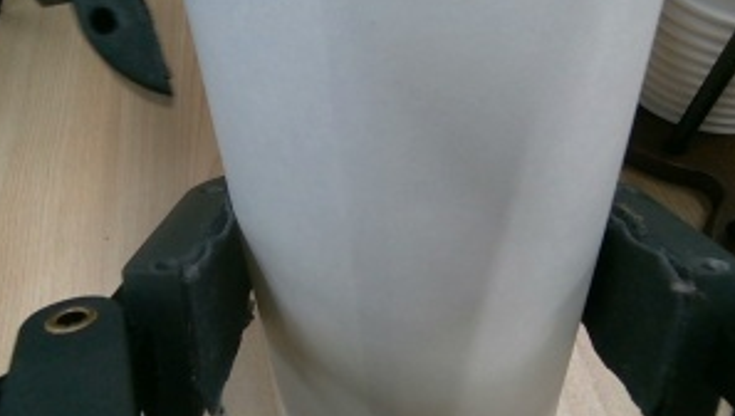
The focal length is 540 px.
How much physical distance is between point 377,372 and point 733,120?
0.180 meters

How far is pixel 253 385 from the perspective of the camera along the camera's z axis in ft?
0.601

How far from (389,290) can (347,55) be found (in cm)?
3.1

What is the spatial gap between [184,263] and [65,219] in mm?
189

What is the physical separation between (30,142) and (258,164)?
0.240 metres

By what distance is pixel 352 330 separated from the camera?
7.5 centimetres

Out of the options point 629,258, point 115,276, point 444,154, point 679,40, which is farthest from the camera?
point 115,276

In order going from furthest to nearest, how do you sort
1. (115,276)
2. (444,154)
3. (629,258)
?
(115,276)
(629,258)
(444,154)

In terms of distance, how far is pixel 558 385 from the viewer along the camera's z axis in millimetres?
92

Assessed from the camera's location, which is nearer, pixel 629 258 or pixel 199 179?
pixel 629 258

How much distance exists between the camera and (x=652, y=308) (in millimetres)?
73

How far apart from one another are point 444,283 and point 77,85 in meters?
0.267

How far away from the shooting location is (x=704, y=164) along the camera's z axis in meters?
0.193

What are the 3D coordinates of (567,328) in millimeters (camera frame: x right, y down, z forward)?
(31, 18, 83)

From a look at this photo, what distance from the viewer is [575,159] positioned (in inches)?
2.44

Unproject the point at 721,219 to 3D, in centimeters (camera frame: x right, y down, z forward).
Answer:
(12.0, 0.4, 18.2)

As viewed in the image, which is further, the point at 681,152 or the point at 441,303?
the point at 681,152

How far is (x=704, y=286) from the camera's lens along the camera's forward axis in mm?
68

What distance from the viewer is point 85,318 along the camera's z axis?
0.066 metres

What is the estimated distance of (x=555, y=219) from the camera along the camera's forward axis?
0.217 ft

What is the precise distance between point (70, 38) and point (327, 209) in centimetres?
29.3

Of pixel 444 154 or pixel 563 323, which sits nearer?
pixel 444 154

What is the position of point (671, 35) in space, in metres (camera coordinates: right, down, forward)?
(0.102, -0.058, 0.178)
